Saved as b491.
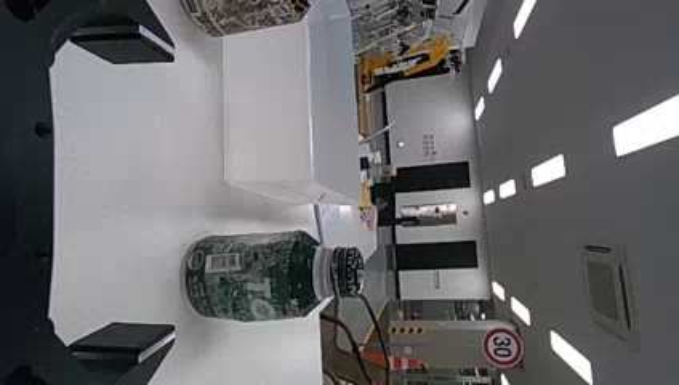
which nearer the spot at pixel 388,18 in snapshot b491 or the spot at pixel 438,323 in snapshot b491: The spot at pixel 388,18 in snapshot b491
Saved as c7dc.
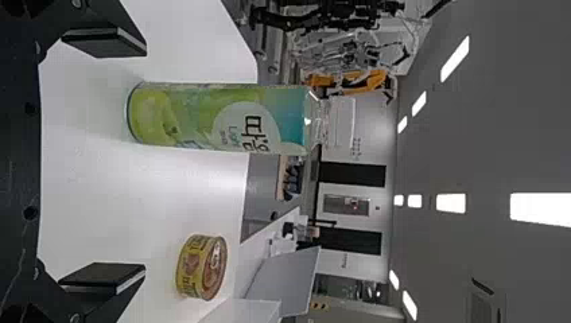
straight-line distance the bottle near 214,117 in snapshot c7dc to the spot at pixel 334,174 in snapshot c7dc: 10.58 metres
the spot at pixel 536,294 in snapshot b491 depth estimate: 5.63 metres
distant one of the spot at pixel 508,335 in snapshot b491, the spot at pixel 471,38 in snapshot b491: The spot at pixel 471,38 in snapshot b491
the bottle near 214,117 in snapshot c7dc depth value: 0.22 metres
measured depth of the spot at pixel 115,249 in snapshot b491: 0.28 metres
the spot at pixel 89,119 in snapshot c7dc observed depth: 0.21 metres
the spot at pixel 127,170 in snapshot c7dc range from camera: 0.25 metres
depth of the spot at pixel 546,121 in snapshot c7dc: 2.69 metres
